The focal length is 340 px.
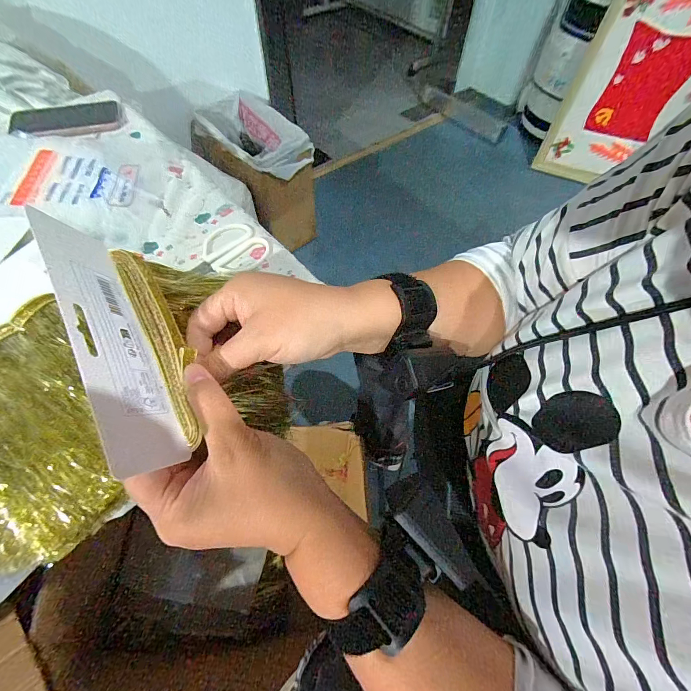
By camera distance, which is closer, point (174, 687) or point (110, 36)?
point (174, 687)

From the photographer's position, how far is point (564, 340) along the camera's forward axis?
0.745ft

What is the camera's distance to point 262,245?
418 millimetres

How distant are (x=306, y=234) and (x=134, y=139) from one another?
0.866 meters

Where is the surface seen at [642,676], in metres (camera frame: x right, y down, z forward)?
(0.139, 0.154, 0.158)

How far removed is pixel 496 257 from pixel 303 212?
1.076 meters

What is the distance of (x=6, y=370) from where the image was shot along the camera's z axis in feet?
0.968

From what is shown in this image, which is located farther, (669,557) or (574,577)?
(574,577)

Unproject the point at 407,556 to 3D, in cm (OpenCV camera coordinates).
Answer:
(3.7, 12.8, 20.5)

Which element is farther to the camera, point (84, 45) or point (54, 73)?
point (84, 45)

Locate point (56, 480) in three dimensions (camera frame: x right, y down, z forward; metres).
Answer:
(-0.227, 0.106, 0.266)

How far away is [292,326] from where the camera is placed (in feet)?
0.716

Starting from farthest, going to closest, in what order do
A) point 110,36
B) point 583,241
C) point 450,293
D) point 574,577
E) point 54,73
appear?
1. point 110,36
2. point 54,73
3. point 450,293
4. point 583,241
5. point 574,577

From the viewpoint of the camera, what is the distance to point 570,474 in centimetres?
22.8

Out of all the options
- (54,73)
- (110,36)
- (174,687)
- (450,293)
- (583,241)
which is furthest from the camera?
(110,36)

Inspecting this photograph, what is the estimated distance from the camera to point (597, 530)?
0.198 m

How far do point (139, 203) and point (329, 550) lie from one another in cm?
48.4

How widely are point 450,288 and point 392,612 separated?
0.763 feet

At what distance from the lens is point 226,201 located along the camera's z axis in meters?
0.461

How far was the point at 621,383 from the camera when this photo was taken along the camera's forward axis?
199 millimetres

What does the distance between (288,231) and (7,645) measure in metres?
1.274

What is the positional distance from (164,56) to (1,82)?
0.648 meters

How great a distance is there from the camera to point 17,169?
461mm
